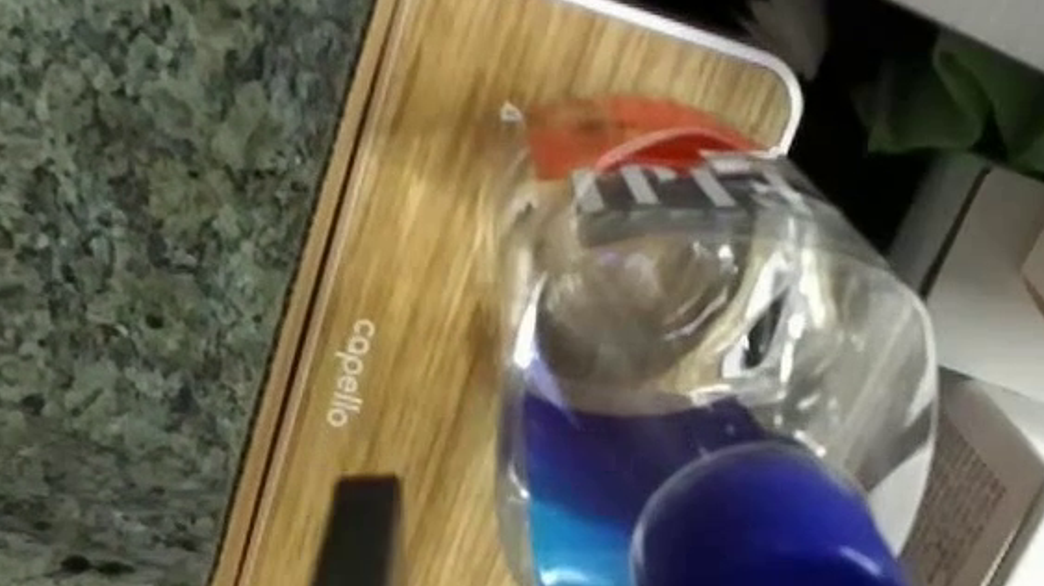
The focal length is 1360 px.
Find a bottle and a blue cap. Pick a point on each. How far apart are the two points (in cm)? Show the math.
Bottle: pixel (722, 381), depth ~ 19.7 cm
Blue cap: pixel (772, 585), depth ~ 14.9 cm
Offset across the image ~ 2.3 cm
Depth offset = 19.7 - 14.9 = 4.8 cm
Distance = sqrt(offset across the image**2 + depth offset**2) = sqrt(2.3**2 + 4.8**2) = 5.3 cm
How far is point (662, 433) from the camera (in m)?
0.196
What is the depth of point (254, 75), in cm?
46.8
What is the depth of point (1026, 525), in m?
0.293
